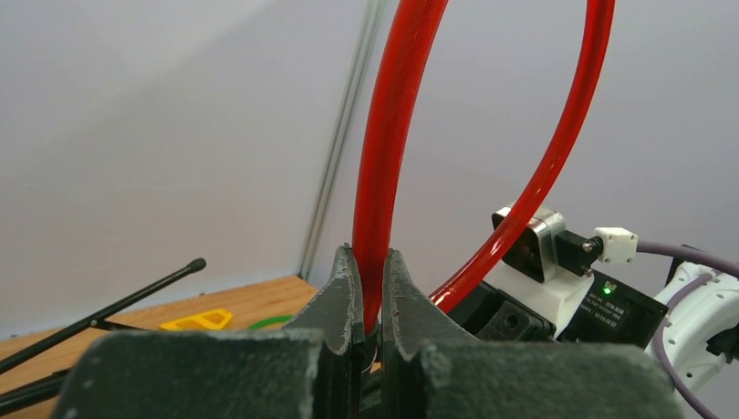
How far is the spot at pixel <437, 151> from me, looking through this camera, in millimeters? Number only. 902
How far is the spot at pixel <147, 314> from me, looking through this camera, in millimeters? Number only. 751
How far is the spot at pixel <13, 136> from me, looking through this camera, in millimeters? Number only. 543
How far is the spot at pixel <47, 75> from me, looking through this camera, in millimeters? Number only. 549
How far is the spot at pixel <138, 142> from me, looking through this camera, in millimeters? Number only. 671
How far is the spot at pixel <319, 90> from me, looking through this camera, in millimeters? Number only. 950
